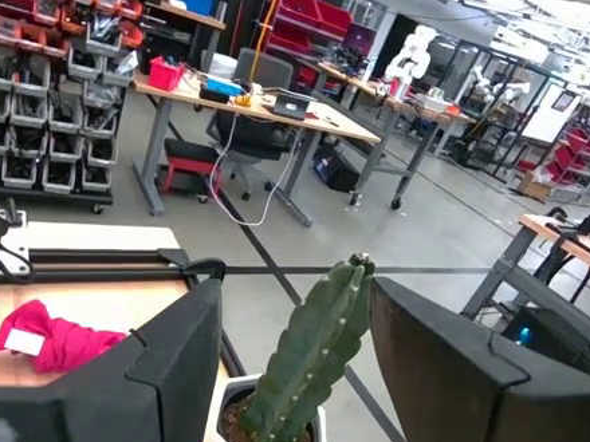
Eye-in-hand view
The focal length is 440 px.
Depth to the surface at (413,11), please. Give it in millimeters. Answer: The camera is 5674 millimeters from the surface at (413,11).
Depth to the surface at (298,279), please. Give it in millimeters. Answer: The camera is 2573 millimeters from the surface at (298,279).
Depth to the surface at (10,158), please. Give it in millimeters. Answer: The camera is 1985 millimeters from the surface at (10,158).
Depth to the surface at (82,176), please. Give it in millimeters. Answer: The camera is 2237 millimeters from the surface at (82,176).
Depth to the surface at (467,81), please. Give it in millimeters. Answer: The camera is 5805 millimeters from the surface at (467,81).
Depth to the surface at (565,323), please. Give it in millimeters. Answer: The camera is 2237 millimeters from the surface at (565,323).
